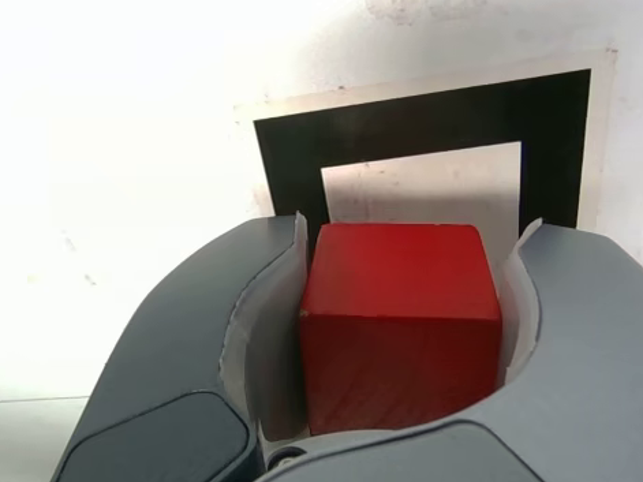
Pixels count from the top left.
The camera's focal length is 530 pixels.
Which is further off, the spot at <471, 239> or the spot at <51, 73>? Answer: The spot at <51, 73>.
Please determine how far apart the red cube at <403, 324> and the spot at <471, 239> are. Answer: 35 millimetres.
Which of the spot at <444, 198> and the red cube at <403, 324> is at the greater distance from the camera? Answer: The spot at <444, 198>.
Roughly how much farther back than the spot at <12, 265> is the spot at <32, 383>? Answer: 31 millimetres.
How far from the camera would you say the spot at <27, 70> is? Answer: 162 millimetres.
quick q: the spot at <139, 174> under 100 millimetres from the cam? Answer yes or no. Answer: No.
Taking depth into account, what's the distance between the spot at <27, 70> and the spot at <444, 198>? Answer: 135 millimetres.
